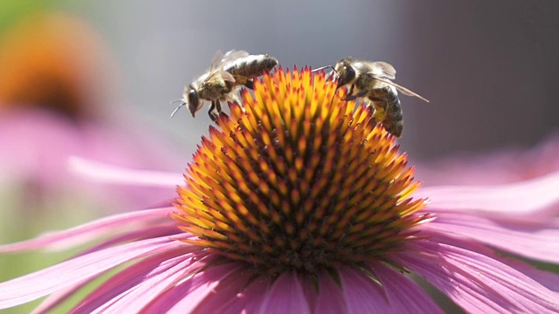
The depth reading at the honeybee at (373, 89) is 17 cm.
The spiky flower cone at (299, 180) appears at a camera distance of 15 cm.
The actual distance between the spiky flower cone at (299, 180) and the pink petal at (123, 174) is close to 5 cm.
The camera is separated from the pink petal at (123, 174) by 19 cm.
